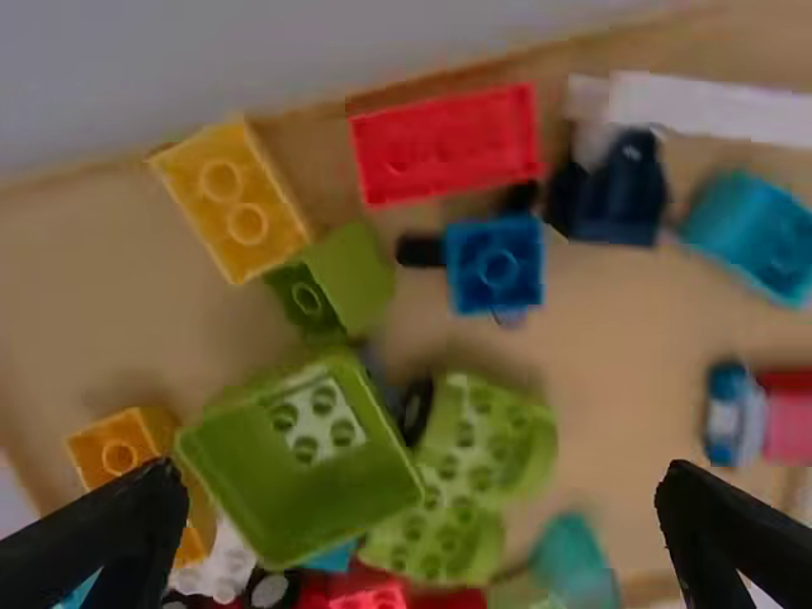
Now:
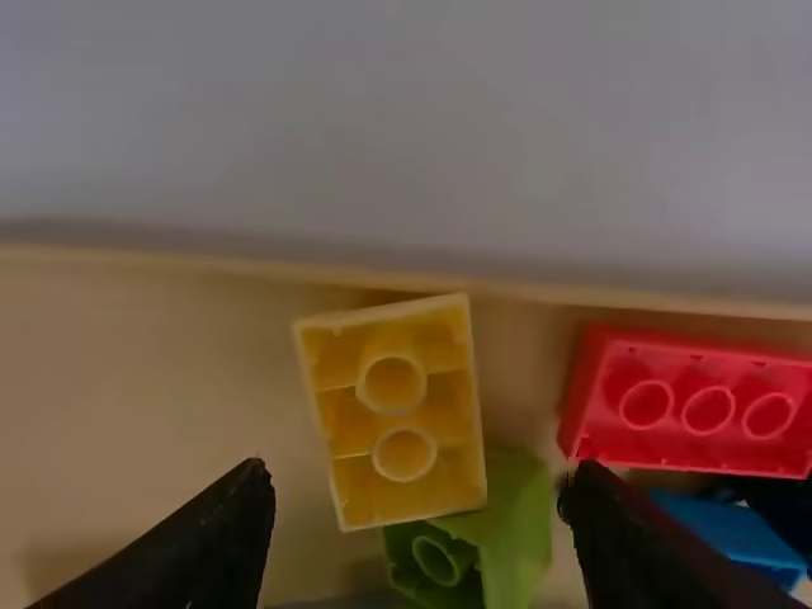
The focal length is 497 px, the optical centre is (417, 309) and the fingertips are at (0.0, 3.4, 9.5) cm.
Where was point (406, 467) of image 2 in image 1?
[254, 234]
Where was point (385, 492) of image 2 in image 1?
[250, 255]
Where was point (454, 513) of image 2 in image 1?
[294, 254]
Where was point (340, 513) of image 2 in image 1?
[227, 276]
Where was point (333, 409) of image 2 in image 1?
[199, 211]
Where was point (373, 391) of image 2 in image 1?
[214, 189]
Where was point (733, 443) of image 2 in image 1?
[477, 164]
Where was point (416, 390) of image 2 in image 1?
[237, 181]
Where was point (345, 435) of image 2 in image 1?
[212, 226]
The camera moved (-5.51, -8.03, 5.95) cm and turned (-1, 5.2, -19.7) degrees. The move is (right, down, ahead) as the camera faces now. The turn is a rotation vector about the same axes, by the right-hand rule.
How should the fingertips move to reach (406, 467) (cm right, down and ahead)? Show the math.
In image 1: (254, 234)
Lens distortion: small
Corrected for the turn = (254, 234) rotated by (1, -5.2, 19.7) degrees = (241, 162)
Disparity in y = 162 − 467 = -305 px
Pixels from centre = 162 − 309 = -147 px
Depth = (focal length × move down − pixels from centre × move ahead) / disparity = (497 × (-8.03) − (-147) × 5.95) / (-305) = (-3990.91 − (-874.65)) / (-305) = -3116.26 / (-305) = 10.2 cm
Right of the camera = (x − centre x) × depth / focal length = (406 − 417) × 10.2 / 497 = -0.2 cm
Down from the camera = (y − centre y) × depth / focal length = (467 − 309) × 10.2 / 497 = 3.2 cm
From the fingertips = (right, down, depth) − fingertips = (-0.2, 3.2, 10.2) − (0.0, 3.4, 9.5) = (-0.2, -0.2, 0.7) cm
Between the fingers? maybe
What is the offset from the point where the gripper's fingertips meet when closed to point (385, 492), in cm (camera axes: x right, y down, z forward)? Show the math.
In image 1: (250, 255)
Lens distortion: small
Corrected for the turn = (250, 255) rotated by (1, -5.2, 19.7) degrees = (229, 181)
Disparity in y = 181 − 492 = -311 px
Pixels from centre = 181 − 309 = -128 px
Depth = (focal length × move down − pixels from centre × move ahead) / disparity = (497 × (-8.03) − (-128) × 5.95) / (-311) = (-3990.91 − (-761.6)) / (-311) = -3229.31 / (-311) = 10.4 cm
Right of the camera = (x − centre x) × depth / focal length = (385 − 417) × 10.4 / 497 = -0.7 cm
Down from the camera = (y − centre y) × depth / focal length = (492 − 309) × 10.4 / 497 = 3.8 cm
From the fingertips = (right, down, depth) − fingertips = (-0.7, 3.8, 10.4) − (0.0, 3.4, 9.5) = (-0.7, 0.4, 0.9) cm
Between the fingers? maybe
